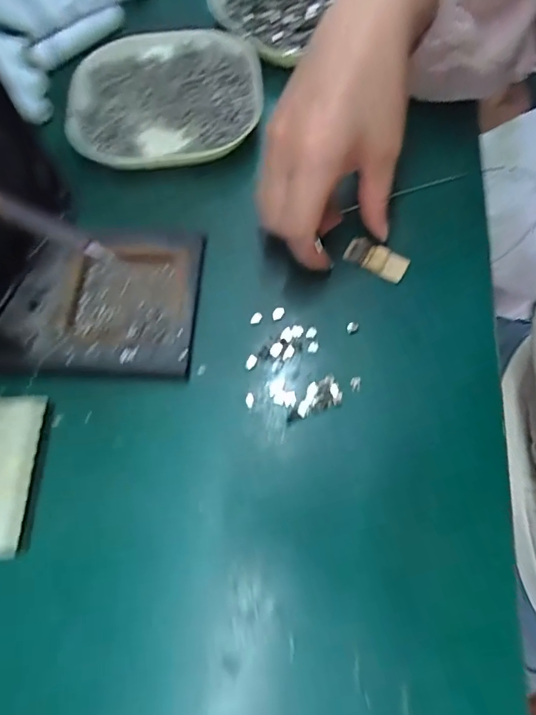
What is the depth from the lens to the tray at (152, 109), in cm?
34.2
